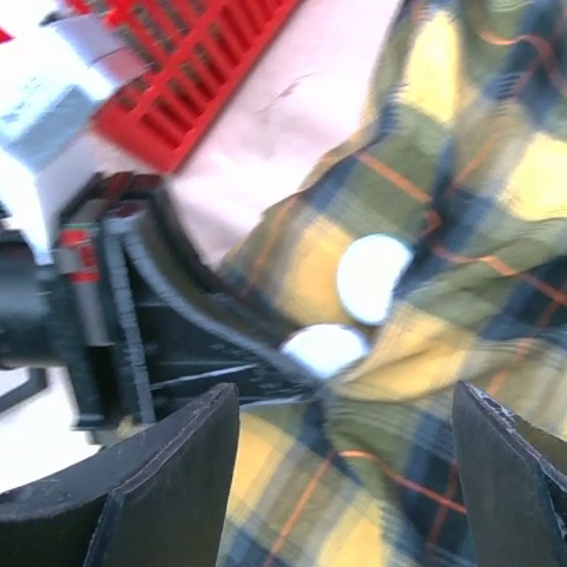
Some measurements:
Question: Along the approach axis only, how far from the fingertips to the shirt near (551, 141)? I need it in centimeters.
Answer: 18.6

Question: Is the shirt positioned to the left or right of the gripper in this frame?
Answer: right

